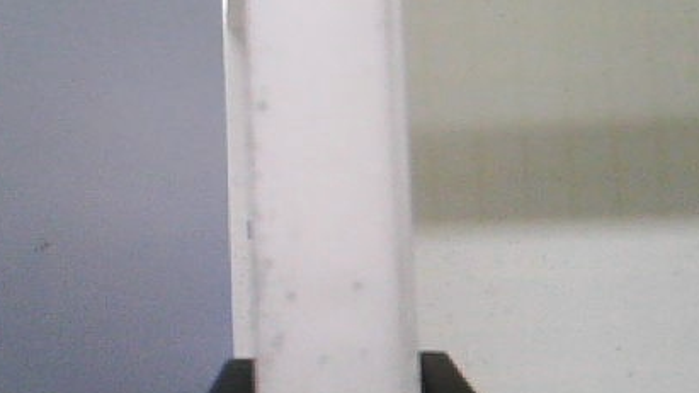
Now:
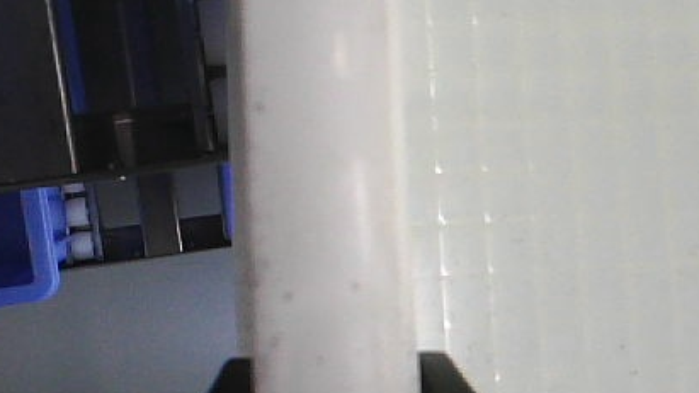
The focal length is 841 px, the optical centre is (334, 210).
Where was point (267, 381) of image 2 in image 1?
[270, 381]
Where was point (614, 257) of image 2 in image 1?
[613, 259]
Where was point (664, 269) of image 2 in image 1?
[662, 271]
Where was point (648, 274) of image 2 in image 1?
[647, 276]
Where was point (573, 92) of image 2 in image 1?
[572, 95]
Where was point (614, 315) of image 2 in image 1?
[613, 317]
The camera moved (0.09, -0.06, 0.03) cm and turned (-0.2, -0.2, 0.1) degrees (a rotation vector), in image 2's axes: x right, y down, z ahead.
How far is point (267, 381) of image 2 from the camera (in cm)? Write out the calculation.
In image 1: (270, 381)
Lens distortion: small
Corrected for the turn = (270, 381) rotated by (0.2, 0.2, -0.1) degrees = (273, 378)
Parallax in x = 273 - 267 = 6 px, too small to triangulate
Estimated depth ≈ 8.7 cm
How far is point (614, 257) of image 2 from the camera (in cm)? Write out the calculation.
In image 1: (613, 259)
Lens distortion: small
Corrected for the turn = (613, 259) rotated by (0.2, 0.2, -0.1) degrees = (616, 256)
Parallax in x = 616 - 614 = 2 px, too small to triangulate
Estimated depth ≈ 29.5 cm
